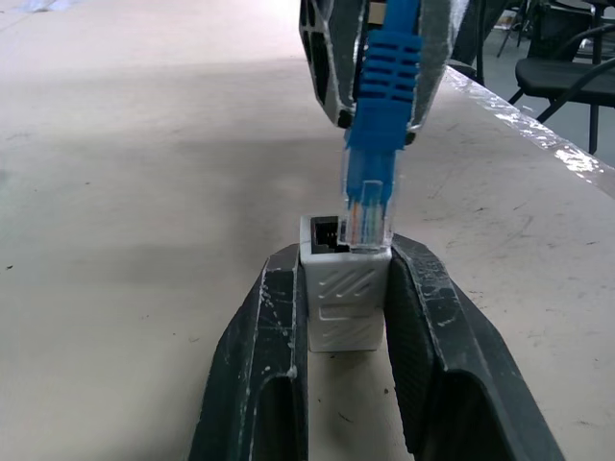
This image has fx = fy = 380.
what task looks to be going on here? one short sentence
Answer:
A blue network-style cable is being lined up with a white connector, apparently to plug it in.
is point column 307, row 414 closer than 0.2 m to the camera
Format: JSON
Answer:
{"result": true}
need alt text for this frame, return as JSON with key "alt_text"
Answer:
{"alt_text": "A blue cable with a clear plug held just above a white connector block gripped by black fingers over a pale tabletop"}
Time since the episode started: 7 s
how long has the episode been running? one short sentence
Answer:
The episode has been running for 7 s.
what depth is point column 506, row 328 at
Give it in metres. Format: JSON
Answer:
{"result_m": 0.095}
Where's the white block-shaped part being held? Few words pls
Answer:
between the two black gripper fingers
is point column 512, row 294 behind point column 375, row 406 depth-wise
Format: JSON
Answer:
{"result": true}
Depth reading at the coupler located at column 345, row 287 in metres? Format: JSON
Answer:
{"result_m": 0.086}
